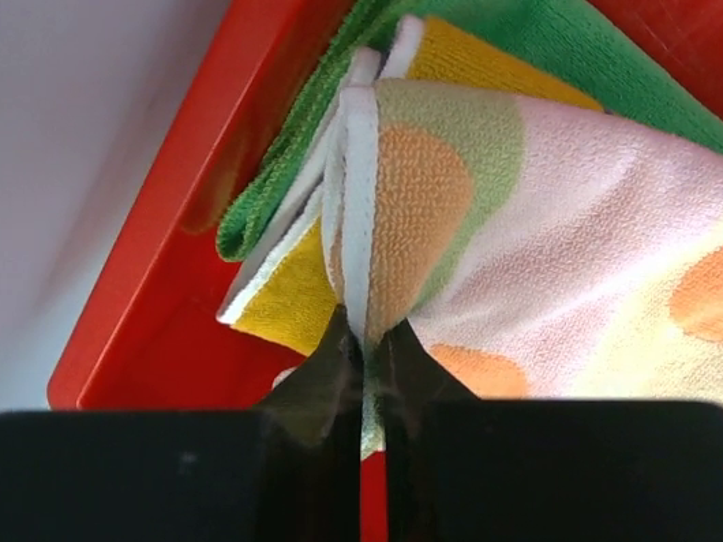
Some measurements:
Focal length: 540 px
The point at (x=334, y=41) lies at roughly 16 cm from the camera.
The Euclidean distance from the point at (x=334, y=41) to the point at (x=585, y=152) measures 8 cm.
From where the picture was taken, the point at (x=176, y=234) is about 15 cm away.
The range from the camera to the point at (x=573, y=165) is 13 cm.
